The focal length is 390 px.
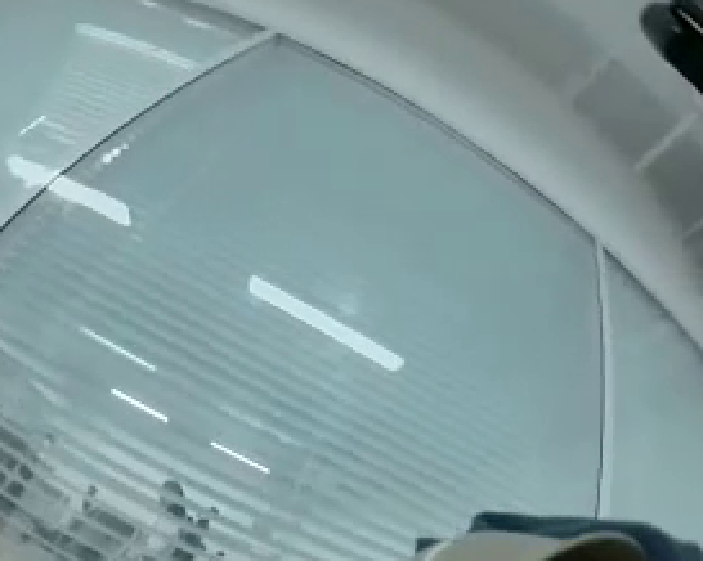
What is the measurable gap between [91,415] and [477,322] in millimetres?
611

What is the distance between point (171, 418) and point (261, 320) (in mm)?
177

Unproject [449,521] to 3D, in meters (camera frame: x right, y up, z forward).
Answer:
(0.137, -0.323, 0.451)

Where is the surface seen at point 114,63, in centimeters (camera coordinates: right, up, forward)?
(-46.6, 46.6, 71.9)

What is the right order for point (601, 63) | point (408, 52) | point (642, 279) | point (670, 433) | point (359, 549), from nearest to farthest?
1. point (359, 549)
2. point (670, 433)
3. point (642, 279)
4. point (408, 52)
5. point (601, 63)

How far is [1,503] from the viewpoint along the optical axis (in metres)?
0.28

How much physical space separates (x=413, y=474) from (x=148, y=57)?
3.100 feet

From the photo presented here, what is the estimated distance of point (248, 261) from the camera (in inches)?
22.36

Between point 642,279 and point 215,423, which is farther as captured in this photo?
point 642,279

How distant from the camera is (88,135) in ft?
1.93

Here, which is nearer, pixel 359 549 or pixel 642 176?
pixel 359 549

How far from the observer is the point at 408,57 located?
1.21 metres

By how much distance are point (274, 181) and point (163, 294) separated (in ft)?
0.95

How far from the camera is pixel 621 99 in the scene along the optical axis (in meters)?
1.57

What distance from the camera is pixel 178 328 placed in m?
0.47

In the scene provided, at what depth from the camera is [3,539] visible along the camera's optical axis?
0.853 ft

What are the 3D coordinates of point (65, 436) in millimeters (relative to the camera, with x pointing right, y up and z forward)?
(-317, -152, 346)

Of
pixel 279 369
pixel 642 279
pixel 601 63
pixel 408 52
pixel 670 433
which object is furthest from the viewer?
pixel 601 63

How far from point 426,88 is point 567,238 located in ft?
1.88

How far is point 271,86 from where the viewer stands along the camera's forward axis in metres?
0.85

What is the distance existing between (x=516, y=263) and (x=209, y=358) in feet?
2.19

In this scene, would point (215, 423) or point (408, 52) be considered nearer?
point (215, 423)

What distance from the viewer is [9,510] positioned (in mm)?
278
